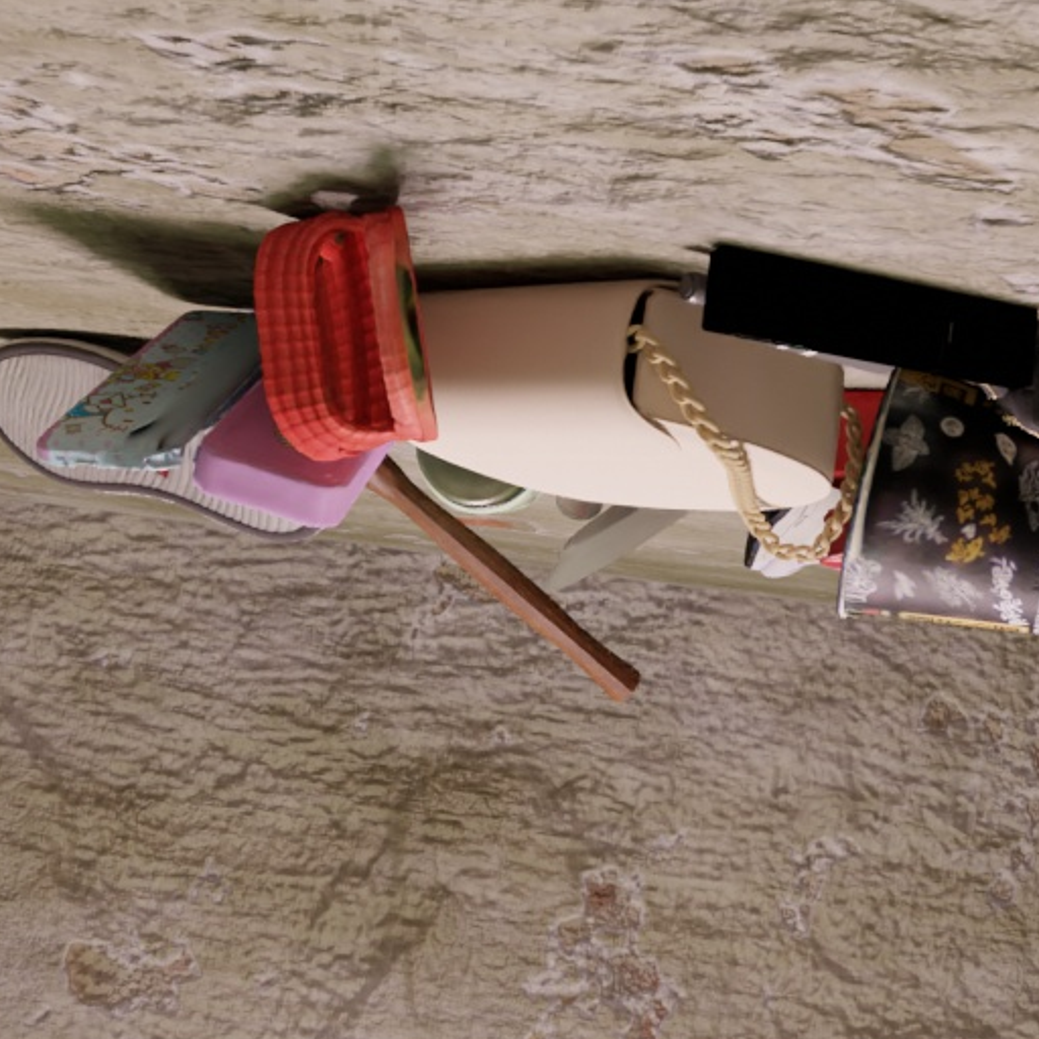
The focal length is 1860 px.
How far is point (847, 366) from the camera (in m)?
0.785
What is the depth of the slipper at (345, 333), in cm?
79.4
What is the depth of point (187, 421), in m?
0.918
